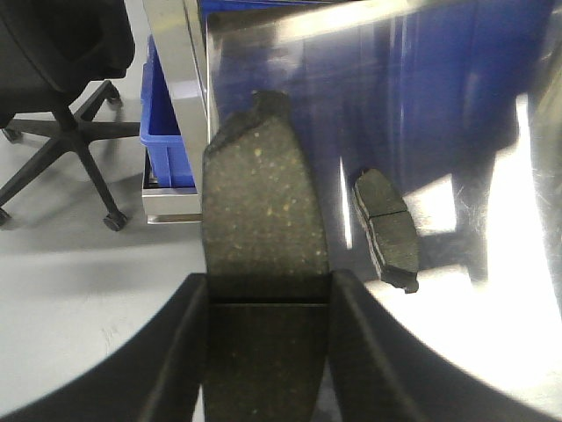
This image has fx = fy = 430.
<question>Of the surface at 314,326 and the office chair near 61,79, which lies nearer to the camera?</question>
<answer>The surface at 314,326 is closest.</answer>
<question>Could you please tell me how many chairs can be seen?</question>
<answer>Just one.</answer>
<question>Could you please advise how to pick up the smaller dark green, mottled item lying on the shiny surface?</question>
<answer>Grip gently across its narrow middle.</answer>
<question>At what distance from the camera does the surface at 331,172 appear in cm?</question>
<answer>I'd say 39.3 cm.</answer>
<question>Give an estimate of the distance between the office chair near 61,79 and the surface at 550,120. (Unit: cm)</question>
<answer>Roughly 89.6 cm.</answer>
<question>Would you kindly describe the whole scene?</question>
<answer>A gripper reaches in from the bottom of the view, with a large, dark green, mottled object in front of it. A smaller item with a similar look lies on a shiny, reflective surface to the right. In the background there is a pale floor, part of a black seat with a wheeled base, and something bright blue.</answer>
